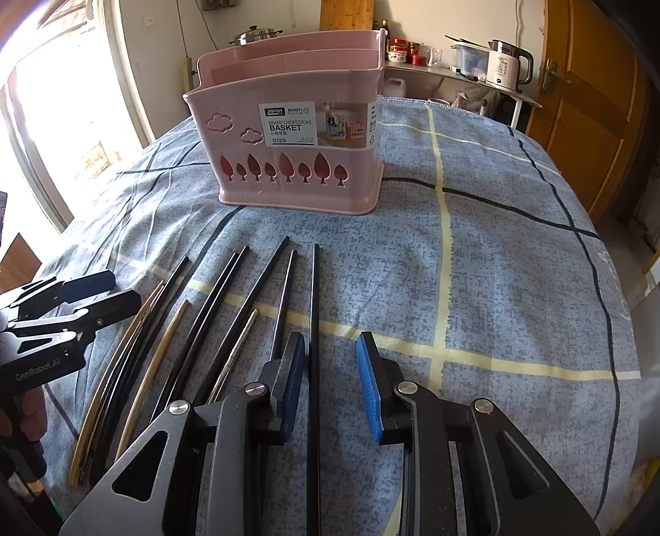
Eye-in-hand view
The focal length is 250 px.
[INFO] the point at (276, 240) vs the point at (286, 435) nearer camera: point at (286, 435)
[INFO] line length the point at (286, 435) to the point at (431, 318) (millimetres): 100
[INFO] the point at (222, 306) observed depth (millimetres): 148
